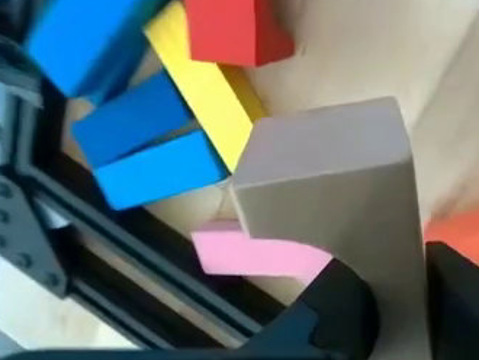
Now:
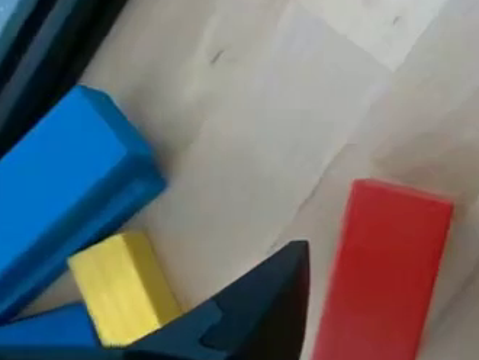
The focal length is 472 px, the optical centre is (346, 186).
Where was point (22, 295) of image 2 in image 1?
[119, 71]
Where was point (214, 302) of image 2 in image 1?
on the gripper
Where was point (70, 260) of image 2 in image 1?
[146, 32]
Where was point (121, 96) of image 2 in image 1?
out of view
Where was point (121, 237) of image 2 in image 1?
[180, 3]
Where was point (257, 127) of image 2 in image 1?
out of view
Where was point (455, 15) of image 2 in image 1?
out of view
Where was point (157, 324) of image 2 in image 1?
[225, 78]
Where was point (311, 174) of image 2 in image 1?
out of view
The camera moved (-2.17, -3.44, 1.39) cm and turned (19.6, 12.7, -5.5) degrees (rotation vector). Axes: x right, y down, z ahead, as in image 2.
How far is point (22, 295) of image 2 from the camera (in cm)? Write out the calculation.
In image 1: (119, 71)
Lens distortion: too large to triangulate
Estimated depth ≈ 17.0 cm
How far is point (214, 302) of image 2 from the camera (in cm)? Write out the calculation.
In image 1: it moves with the camera, so can't triangulate
Estimated depth ≈ 7.3 cm
